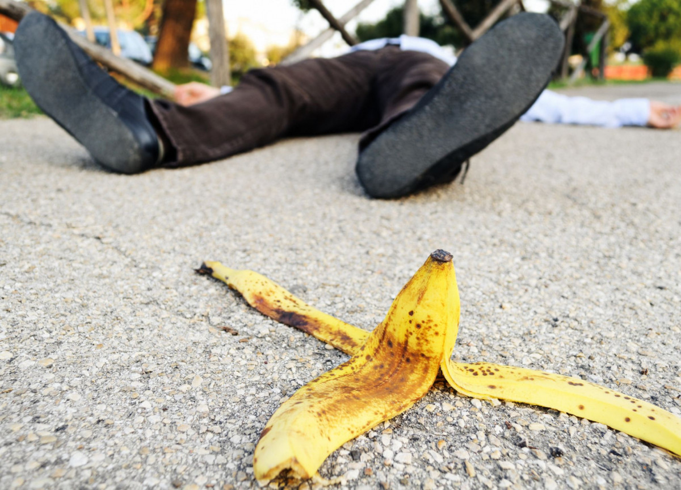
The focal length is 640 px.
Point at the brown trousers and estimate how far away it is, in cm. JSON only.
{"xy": [300, 103], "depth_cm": 133.9}
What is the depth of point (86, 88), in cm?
105.5
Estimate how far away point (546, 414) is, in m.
0.64
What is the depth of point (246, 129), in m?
1.27
